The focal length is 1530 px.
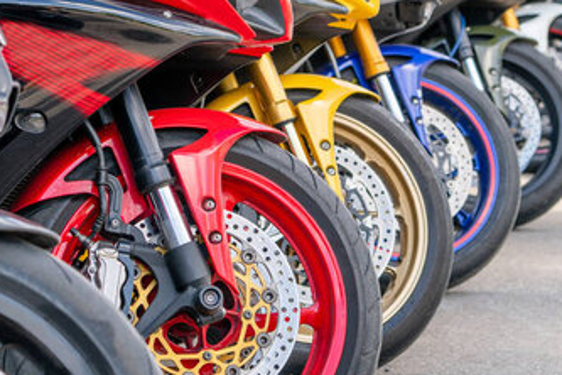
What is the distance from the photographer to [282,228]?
3.05m

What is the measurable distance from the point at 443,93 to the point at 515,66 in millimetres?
1071

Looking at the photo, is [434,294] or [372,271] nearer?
[372,271]

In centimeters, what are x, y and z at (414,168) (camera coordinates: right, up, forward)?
(34, 5, 386)

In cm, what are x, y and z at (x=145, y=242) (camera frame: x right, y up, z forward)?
(-26, -10, 292)

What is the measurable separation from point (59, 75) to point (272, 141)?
0.54 metres

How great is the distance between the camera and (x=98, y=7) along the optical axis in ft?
9.15

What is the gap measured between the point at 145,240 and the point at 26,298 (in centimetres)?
86

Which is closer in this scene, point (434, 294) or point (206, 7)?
point (206, 7)

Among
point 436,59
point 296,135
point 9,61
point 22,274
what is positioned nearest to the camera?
point 22,274

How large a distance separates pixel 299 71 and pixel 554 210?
7.98 ft

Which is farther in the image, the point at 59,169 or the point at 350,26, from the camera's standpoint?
the point at 350,26

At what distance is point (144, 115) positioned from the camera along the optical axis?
2.89 meters

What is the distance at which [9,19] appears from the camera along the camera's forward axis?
9.13 ft

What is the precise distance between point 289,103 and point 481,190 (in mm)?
1388

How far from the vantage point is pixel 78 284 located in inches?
83.3

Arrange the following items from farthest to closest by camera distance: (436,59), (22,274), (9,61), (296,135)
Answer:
(436,59)
(296,135)
(9,61)
(22,274)

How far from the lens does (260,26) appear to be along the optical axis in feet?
9.98

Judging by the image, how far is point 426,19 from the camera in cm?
468

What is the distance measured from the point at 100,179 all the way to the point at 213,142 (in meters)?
0.23

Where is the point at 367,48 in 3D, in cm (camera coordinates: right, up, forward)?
(25, 40, 439)

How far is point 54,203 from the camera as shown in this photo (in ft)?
9.52

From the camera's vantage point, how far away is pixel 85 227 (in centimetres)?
295
